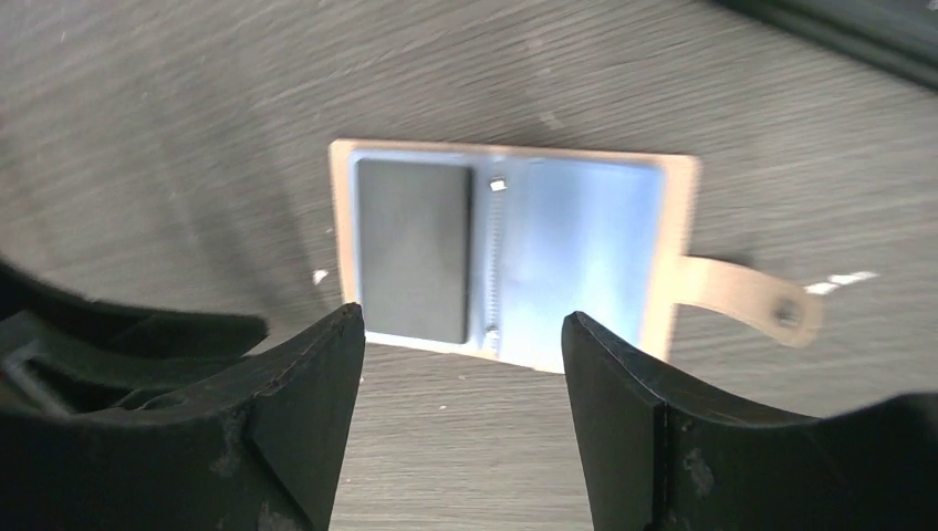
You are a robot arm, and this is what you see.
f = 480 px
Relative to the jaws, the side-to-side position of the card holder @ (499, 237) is 1.5 centimetres to the right.
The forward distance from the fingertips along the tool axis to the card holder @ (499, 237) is 6.8 centimetres.
